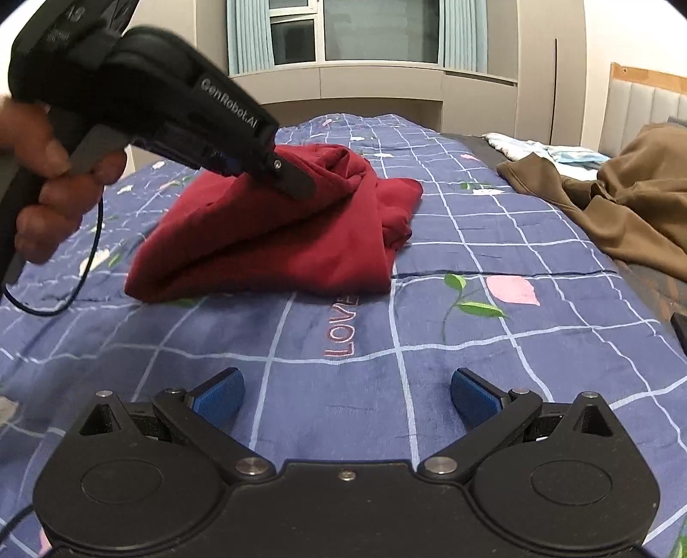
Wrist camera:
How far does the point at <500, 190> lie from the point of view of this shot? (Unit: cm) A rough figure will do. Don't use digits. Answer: Forty-two centimetres
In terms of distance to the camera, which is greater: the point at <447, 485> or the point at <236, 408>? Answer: The point at <236, 408>
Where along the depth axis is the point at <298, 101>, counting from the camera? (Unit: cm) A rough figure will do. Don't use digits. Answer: One hundred sixty centimetres
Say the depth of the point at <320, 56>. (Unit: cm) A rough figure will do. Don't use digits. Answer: One hundred eighty-nine centimetres
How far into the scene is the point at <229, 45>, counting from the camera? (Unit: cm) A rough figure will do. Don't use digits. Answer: One hundred sixty centimetres
